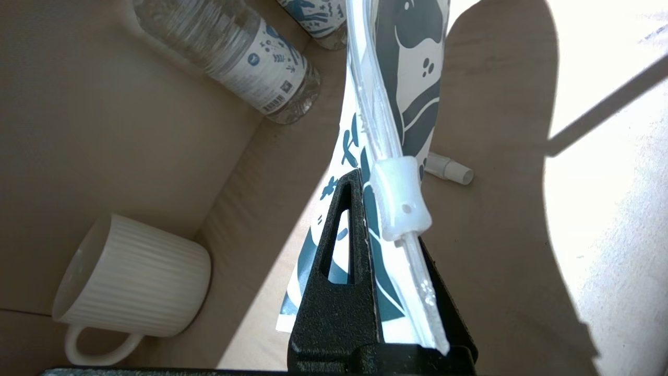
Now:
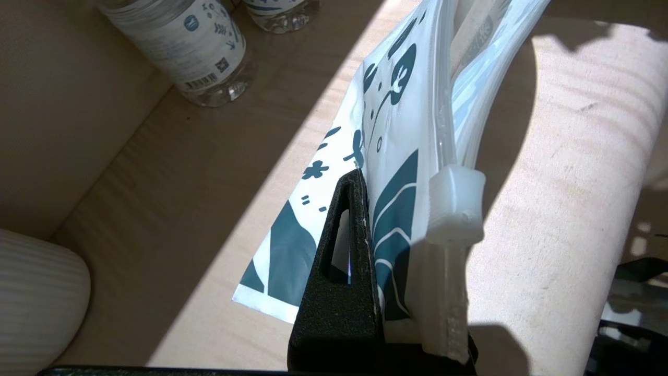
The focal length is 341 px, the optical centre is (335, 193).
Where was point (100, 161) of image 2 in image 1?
[220, 179]
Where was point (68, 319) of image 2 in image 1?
[195, 293]
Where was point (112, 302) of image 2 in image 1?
[222, 283]
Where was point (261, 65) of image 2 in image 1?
[325, 80]
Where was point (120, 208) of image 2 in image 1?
[230, 213]
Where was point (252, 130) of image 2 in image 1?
[315, 137]
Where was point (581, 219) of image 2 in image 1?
[637, 171]
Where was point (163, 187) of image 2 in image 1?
[256, 193]
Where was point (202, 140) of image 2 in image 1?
[282, 152]
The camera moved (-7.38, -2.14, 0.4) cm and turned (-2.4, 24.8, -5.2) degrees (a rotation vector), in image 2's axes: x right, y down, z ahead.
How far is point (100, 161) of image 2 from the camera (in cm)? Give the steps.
In image 1: (220, 179)
Lens distortion: small
Without the rotation = (220, 179) rotated by (2.4, -24.8, 5.2) degrees = (15, 136)
Shift in x = 15 - 100 = -85 px
Pixels from centre = 15 - 335 = -320 px
Depth = (focal length × move right - pixels from centre × move ahead) / shift = (341 × (-7.38) - (-320) × 0.4) / (-85) = (-2516.58 - (-128)) / (-85) = -2388.58 / (-85) = 28.1 cm
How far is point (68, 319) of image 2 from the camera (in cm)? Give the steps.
In image 1: (195, 293)
Lens distortion: small
Without the rotation = (195, 293) rotated by (2.4, -24.8, 5.2) degrees = (-41, 285)
Shift in x = -41 - 68 = -109 px
Pixels from centre = -41 - 335 = -376 px
Depth = (focal length × move right - pixels from centre × move ahead) / shift = (341 × (-7.38) - (-376) × 0.4) / (-109) = (-2516.58 - (-150.4)) / (-109) = -2366.18 / (-109) = 21.7 cm
